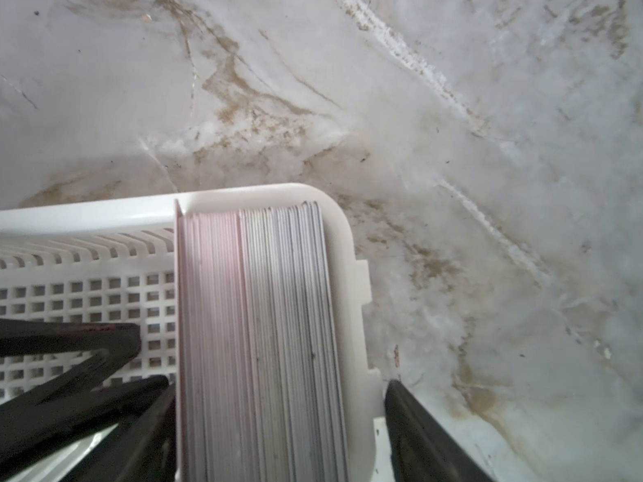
Q: How far must you still advance to be level with the white slotted basket near (80, 261) (m)? Roughly is fine.
A: 0.05 meters
Q: Does the ray from the fingers go within 0.05 meters of the white slotted basket near (80, 261)?
A: no
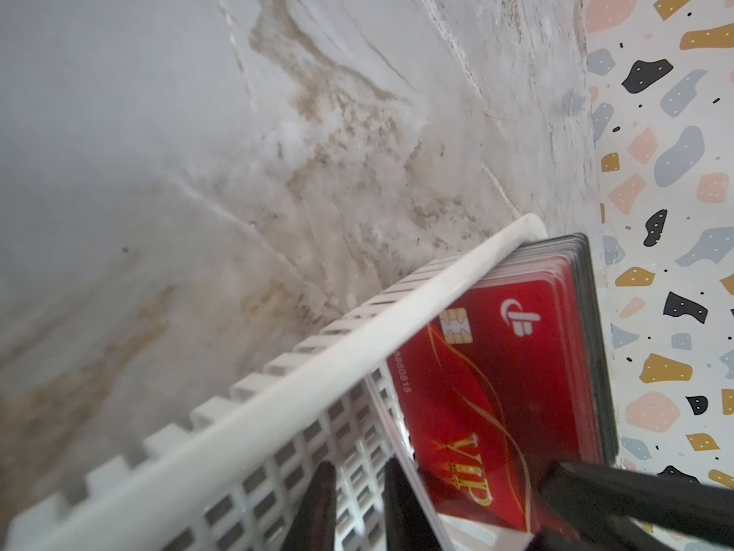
Q: Does the ray from the fingers go within 0.03 meters of the red VIP credit card near (491, 377)?
A: no
